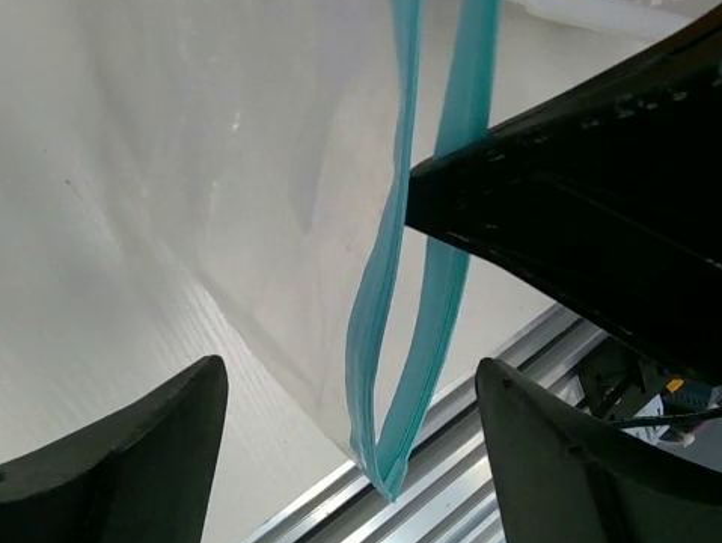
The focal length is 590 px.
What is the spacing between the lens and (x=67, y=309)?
28.0 cm

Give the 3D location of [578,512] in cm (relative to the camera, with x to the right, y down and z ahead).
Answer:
(3.1, 3.4, 8.1)

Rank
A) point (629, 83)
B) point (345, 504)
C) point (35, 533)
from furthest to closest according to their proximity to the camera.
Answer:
point (345, 504), point (629, 83), point (35, 533)

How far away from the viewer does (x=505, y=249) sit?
13.6 centimetres

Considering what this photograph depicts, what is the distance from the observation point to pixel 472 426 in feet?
1.326

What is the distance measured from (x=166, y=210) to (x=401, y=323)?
156 mm

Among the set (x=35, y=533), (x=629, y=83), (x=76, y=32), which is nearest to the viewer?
(x=35, y=533)

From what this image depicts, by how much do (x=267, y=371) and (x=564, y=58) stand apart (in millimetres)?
293

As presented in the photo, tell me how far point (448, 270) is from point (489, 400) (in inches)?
1.38

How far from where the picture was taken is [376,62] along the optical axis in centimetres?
34.3

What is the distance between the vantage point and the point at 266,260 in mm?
323

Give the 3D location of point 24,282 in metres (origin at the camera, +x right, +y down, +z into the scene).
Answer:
(-0.156, 0.005, 0.271)

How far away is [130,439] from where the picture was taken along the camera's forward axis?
89mm

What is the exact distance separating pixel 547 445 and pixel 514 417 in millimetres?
18

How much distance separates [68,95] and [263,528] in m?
0.251

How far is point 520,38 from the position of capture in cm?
39.3

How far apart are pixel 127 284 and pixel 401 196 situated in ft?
0.648

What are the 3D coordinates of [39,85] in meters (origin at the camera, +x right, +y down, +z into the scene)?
(-0.146, -0.084, 0.268)

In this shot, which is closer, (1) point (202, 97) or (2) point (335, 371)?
(1) point (202, 97)

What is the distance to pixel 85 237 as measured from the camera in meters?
0.281

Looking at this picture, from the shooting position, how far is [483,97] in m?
0.129

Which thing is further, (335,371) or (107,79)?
(335,371)

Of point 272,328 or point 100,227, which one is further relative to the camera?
point 272,328
